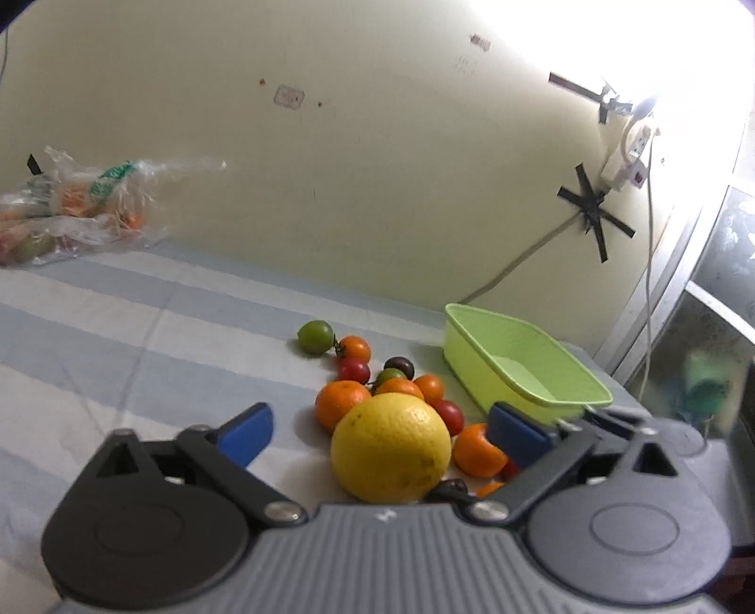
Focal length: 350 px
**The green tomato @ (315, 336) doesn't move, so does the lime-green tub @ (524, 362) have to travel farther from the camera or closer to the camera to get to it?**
Closer

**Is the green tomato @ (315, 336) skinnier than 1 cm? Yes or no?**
No

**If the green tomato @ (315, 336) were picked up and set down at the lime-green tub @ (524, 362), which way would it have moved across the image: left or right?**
Right

